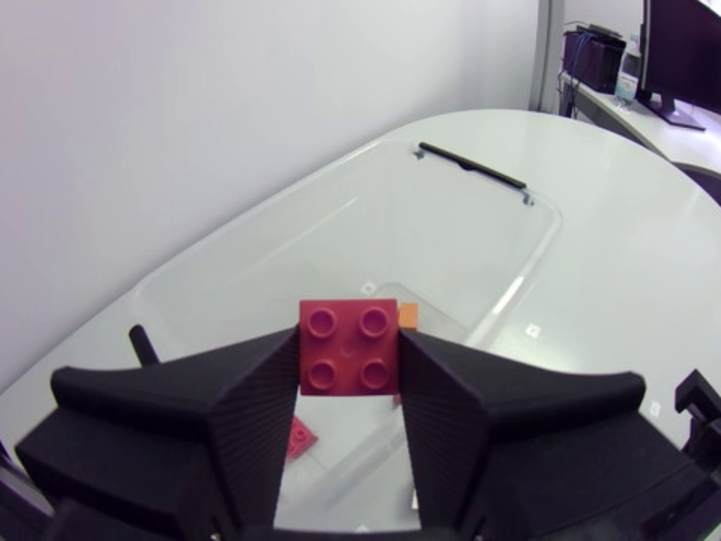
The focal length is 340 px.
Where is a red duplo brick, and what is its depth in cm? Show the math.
Pixel: (349, 349)
Edge pixels: (348, 299), (348, 394)
Span in pixels = 394 - 299 = 95 px
Actual span ≈ 2.9 cm
Distance = focal length × actual span / span in pixels = 340 × 2.9 / 95 = 10.4 cm
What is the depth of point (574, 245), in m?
0.42
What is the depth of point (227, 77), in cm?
43.8
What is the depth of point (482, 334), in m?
0.16
